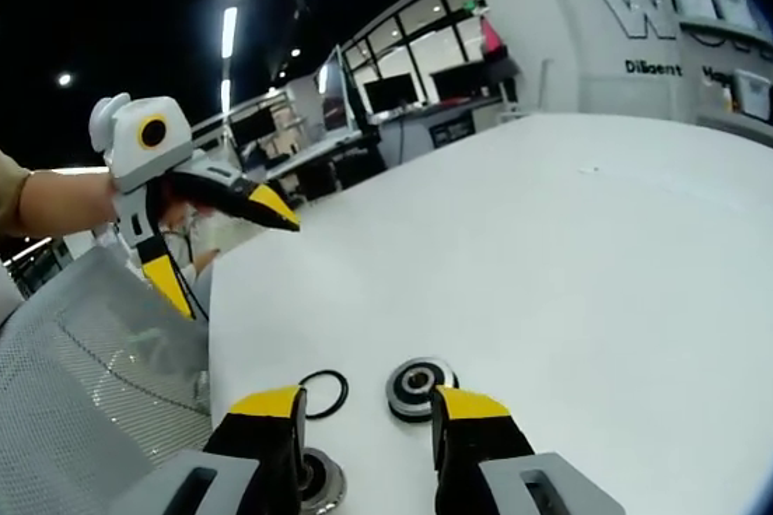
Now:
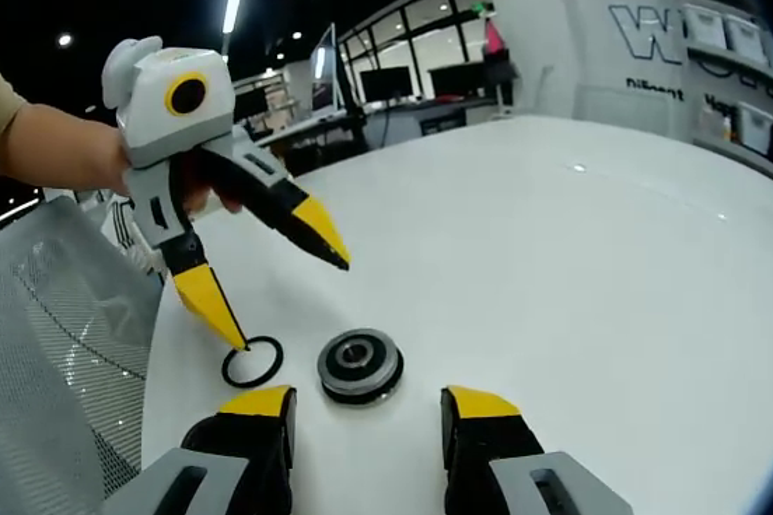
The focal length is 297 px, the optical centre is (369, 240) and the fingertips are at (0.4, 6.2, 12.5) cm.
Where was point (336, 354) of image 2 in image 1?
[402, 382]
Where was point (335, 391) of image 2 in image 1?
[405, 414]
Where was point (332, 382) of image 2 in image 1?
[401, 406]
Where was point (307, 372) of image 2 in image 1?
[375, 398]
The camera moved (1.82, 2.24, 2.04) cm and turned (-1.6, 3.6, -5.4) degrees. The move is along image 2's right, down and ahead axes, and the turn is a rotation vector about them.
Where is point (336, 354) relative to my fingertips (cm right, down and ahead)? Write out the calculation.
Match in image 1: (402, 382)
Lens distortion: too large to triangulate
Depth by eye ~ 14.4 cm
Right of the camera ~ -1.7 cm
Down from the camera ~ 5.9 cm
Offset = (right, down, depth) - fingertips = (-1.7, 5.9, 14.4) - (0.4, 6.2, 12.5) = (-2.1, -0.3, 1.9) cm
Would closing now pinch that exact spot? no
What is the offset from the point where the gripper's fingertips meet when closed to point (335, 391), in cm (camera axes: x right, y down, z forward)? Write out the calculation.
Match in image 1: (405, 414)
Lens distortion: too large to triangulate
Depth by eye ~ 13.2 cm
Right of the camera ~ -1.7 cm
Down from the camera ~ 7.4 cm
Offset = (right, down, depth) - fingertips = (-1.7, 7.4, 13.2) - (0.4, 6.2, 12.5) = (-2.1, 1.2, 0.7) cm
Would closing now pinch that exact spot? maybe
